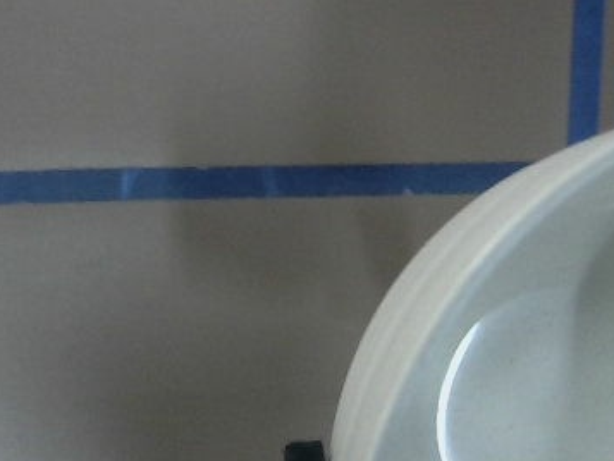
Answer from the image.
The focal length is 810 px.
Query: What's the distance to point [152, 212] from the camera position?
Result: Point [152, 212] sits about 9.4 in away.
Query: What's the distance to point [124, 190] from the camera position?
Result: Point [124, 190] sits about 9.3 in away.
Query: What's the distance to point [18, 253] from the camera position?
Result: Point [18, 253] sits about 9.4 in away.
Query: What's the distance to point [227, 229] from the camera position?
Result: Point [227, 229] sits about 9.6 in away.
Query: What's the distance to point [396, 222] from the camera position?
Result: Point [396, 222] sits about 9.8 in away.
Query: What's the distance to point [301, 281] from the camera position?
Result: Point [301, 281] sits about 9.9 in away.
